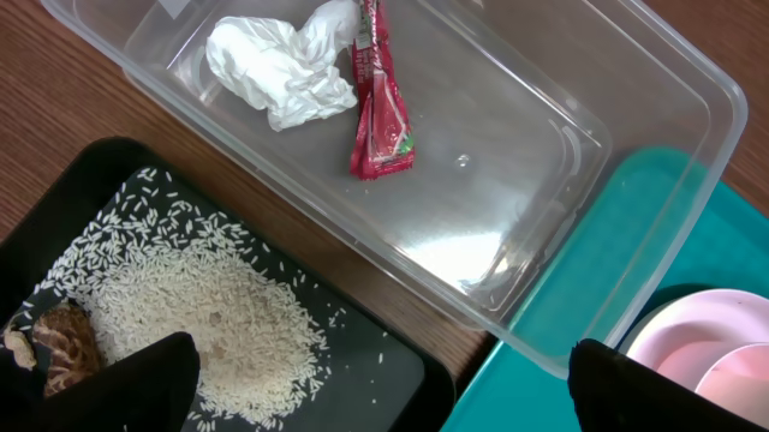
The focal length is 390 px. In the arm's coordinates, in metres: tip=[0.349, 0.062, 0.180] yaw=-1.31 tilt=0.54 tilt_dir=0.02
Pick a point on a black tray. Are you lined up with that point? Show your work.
Black tray: at (72, 204)
Spot straight below the gripper: (345, 282)
Gap right in the image ≈ -0.168 m
Gap up in the image ≈ 0.049 m
Image right, in the arm's axes = (cos(yaw), sin(yaw)) = (cos(-1.31), sin(-1.31)) = (0.258, -0.966)
Image up, in the arm's axes = (-sin(yaw), cos(yaw)) = (0.966, 0.258)
Move = gap right × image right + gap up × image up = -0.168 × (0.258, -0.966) + 0.049 × (0.966, 0.258) = (0.004, 0.175) m
Goal = tip + move = (0.349, 0.062) + (0.004, 0.175) = (0.353, 0.237) m
Length of the move = √(0.004² + 0.175²) = 0.175 m
Lined up (within 0.02 m)? 0.175 ≥ 0.02, so no
